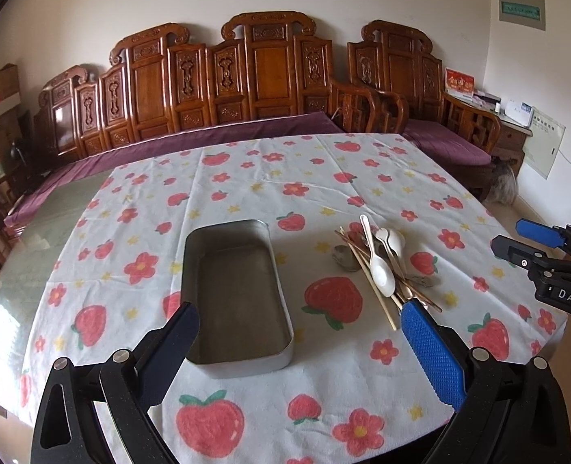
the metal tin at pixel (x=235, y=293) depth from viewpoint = 33.9 cm
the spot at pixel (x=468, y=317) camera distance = 27.8 cm
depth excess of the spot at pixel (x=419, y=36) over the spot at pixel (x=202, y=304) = 74.3 cm
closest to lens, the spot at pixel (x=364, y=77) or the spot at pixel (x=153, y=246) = the spot at pixel (x=153, y=246)
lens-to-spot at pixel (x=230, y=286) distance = 34.8 cm
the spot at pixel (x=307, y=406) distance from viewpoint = 22.2 cm
